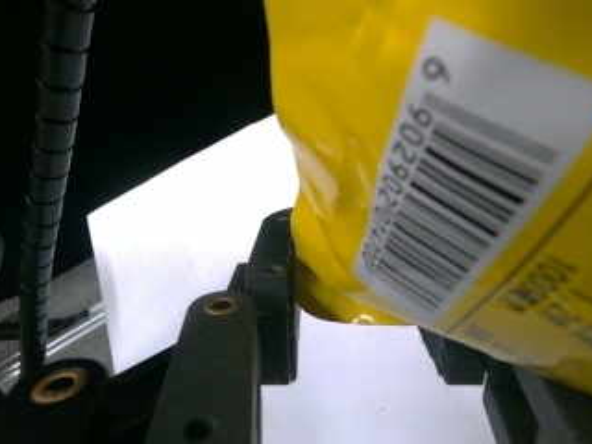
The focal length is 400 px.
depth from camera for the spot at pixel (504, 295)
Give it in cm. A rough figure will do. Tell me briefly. It's about 5 cm away.
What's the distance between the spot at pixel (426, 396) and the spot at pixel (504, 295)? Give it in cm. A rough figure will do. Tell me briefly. Best guess: 17 cm.
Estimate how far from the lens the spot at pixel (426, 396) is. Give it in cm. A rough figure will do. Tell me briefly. 19 cm from the camera.
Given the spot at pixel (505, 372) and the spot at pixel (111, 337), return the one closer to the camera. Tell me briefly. Looks like the spot at pixel (505, 372).
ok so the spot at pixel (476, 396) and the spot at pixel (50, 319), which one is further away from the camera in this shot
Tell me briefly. The spot at pixel (50, 319), I'd say.
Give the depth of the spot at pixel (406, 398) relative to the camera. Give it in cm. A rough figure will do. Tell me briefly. About 20 cm.
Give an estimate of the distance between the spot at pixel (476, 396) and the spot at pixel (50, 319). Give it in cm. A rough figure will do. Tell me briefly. I get 149 cm.
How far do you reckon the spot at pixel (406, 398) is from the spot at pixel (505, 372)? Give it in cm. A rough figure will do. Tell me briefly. Around 14 cm, point to point.
